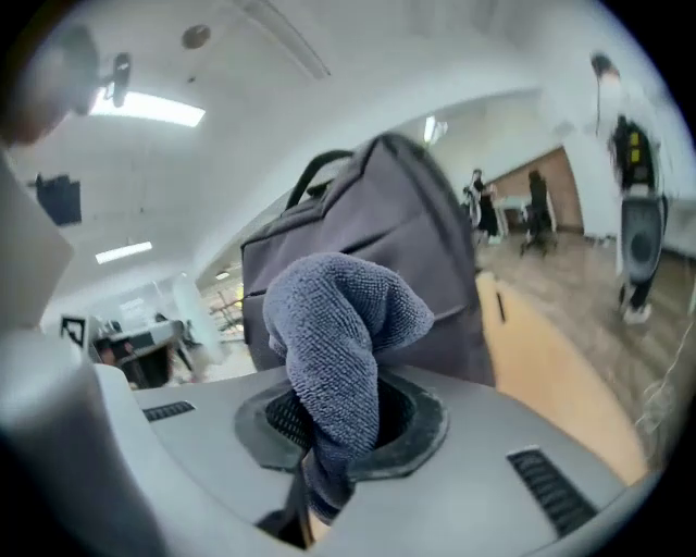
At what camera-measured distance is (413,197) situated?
10.8 cm

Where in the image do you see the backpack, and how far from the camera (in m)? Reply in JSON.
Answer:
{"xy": [381, 250], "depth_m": 0.111}

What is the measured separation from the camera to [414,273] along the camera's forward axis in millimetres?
100

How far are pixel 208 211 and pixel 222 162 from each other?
1035 millimetres

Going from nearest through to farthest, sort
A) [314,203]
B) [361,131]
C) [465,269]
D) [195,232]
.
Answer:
[465,269] → [314,203] → [361,131] → [195,232]

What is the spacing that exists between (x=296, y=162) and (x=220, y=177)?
163.4 cm

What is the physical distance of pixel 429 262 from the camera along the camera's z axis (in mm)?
97

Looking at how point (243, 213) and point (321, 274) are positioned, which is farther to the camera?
point (243, 213)

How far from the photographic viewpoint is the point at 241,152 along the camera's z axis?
2.03m

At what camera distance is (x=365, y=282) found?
0.233 feet

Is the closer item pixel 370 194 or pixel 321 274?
pixel 321 274

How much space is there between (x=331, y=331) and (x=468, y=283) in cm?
9.6

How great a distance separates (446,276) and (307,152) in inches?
96.90

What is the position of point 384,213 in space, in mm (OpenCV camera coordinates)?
(30, -49, 122)

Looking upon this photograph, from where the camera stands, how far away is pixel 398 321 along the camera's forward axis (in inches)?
3.12

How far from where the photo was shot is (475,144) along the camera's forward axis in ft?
8.07

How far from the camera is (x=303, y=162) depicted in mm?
1905

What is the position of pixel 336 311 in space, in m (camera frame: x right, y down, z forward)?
(-0.004, 0.014, 0.064)

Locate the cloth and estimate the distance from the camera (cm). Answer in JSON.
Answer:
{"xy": [332, 337], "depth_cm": 6.0}
